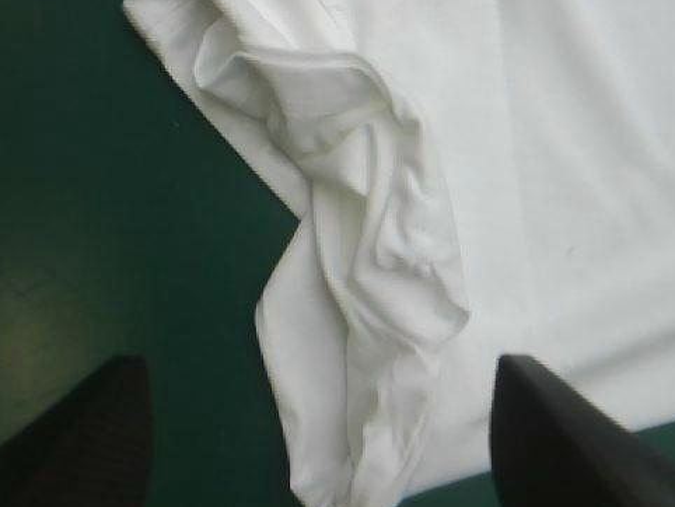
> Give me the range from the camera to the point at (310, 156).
Roughly 27.5 cm
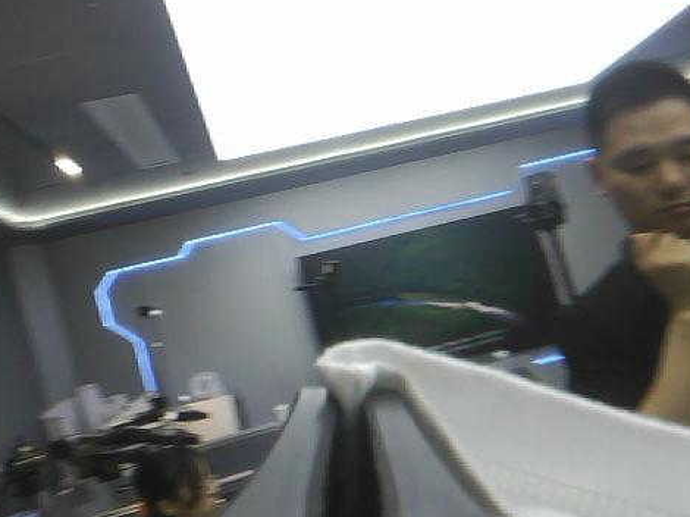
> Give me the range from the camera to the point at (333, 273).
Roughly 506.0 cm
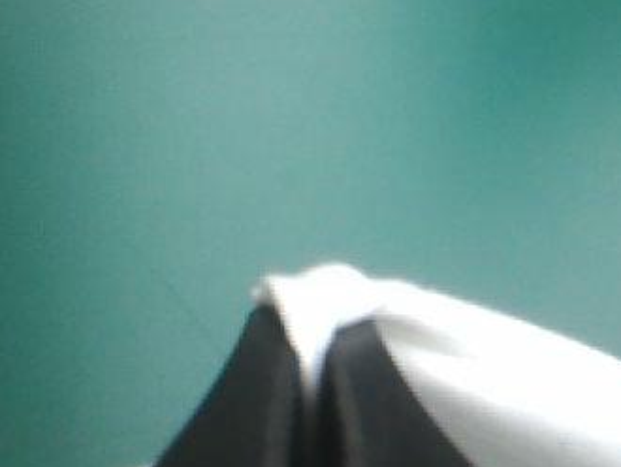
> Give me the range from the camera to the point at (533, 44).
Roughly 68.5 cm
